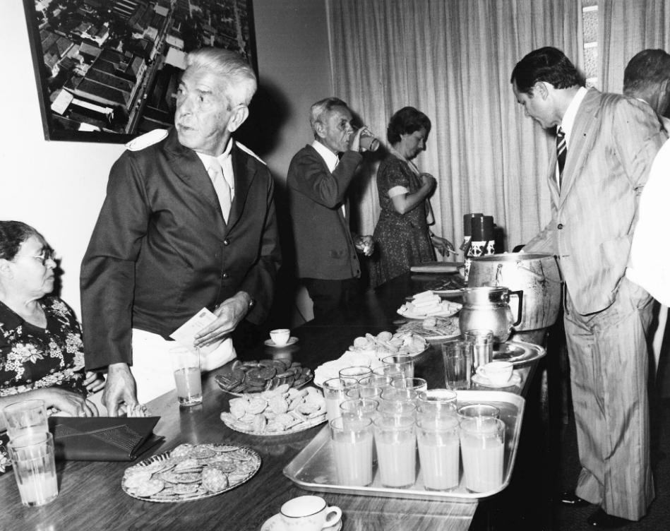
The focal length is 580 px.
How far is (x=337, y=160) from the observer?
350 cm

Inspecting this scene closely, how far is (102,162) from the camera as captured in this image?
2.77 meters

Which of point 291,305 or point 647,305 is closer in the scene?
point 647,305

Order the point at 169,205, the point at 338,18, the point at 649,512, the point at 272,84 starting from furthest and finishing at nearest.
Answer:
1. the point at 338,18
2. the point at 272,84
3. the point at 649,512
4. the point at 169,205

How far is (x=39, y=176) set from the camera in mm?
2423

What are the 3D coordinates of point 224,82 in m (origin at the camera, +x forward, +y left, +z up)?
(2.00, 0.38, 0.63)

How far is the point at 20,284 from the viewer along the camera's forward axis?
7.12ft

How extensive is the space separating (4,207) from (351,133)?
1906 mm

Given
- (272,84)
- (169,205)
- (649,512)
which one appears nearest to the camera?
(169,205)

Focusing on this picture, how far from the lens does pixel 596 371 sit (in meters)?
2.22

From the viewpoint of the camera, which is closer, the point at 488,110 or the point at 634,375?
the point at 634,375

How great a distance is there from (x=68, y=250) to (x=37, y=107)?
0.62 metres

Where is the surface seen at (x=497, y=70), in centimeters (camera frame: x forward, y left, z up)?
(497, -140, 168)

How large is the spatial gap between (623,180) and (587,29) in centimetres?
323

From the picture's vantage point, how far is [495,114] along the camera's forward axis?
16.6 feet

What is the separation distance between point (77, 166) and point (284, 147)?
2331 millimetres

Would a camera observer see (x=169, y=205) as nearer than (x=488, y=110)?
Yes

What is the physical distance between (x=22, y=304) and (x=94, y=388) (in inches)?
18.6

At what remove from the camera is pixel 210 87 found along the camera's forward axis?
1974mm

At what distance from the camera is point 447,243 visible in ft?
14.1

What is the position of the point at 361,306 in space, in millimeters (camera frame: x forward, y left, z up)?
(2773, -129, -195)

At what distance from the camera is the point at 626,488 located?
2126mm

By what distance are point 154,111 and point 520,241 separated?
332cm
